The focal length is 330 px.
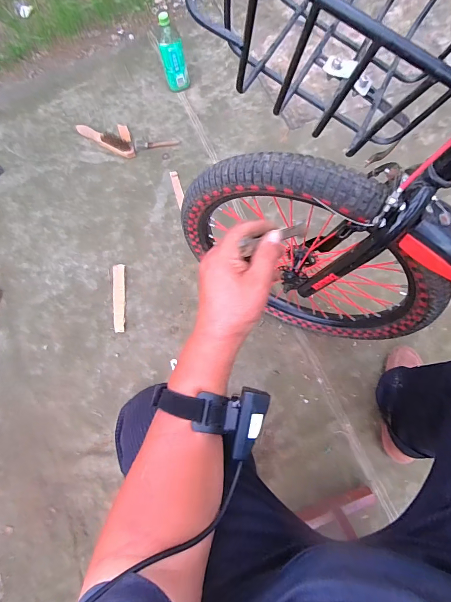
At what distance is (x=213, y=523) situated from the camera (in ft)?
0.994

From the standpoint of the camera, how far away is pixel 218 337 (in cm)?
32.2

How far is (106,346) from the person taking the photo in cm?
90.5

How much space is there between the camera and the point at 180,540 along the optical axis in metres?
0.277

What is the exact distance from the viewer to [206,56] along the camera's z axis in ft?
3.890

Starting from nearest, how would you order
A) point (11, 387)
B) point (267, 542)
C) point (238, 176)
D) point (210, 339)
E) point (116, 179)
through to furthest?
point (210, 339), point (267, 542), point (238, 176), point (11, 387), point (116, 179)

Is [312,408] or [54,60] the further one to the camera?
[54,60]

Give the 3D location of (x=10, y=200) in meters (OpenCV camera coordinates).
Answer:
(-0.683, -0.319, 1.034)

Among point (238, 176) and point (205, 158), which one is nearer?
point (238, 176)

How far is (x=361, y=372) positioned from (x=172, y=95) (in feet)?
3.530

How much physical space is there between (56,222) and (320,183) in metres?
0.866

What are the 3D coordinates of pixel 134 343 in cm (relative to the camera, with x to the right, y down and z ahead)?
(-25.2, 11.6, 90.3)

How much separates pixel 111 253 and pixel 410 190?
31.72 inches

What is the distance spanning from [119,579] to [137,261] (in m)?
0.818

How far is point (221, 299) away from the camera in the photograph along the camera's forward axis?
0.321 m

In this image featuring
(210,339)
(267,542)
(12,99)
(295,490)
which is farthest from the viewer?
(12,99)

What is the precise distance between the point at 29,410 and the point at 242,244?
34.24 inches

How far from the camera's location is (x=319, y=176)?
1.417 ft

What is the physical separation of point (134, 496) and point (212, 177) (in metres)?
0.434

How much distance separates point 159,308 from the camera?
966 millimetres

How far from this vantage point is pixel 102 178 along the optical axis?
1037 millimetres

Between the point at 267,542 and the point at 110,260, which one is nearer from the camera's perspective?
the point at 267,542

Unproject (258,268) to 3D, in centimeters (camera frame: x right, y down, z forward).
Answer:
(3.1, -3.2, 32.7)
